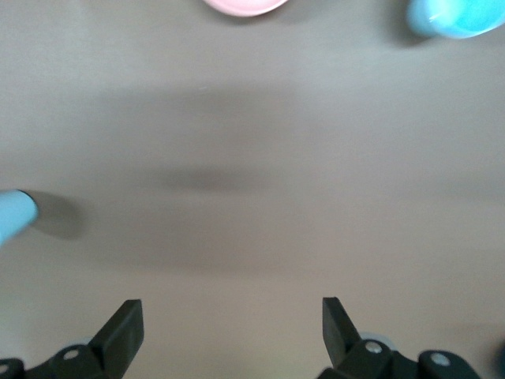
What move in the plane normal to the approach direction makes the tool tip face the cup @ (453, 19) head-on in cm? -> Needs 23.5 centimetres to the right and 22.9 centimetres up to point at the cup @ (453, 19).
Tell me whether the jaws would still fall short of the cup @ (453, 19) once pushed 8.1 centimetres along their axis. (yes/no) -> yes
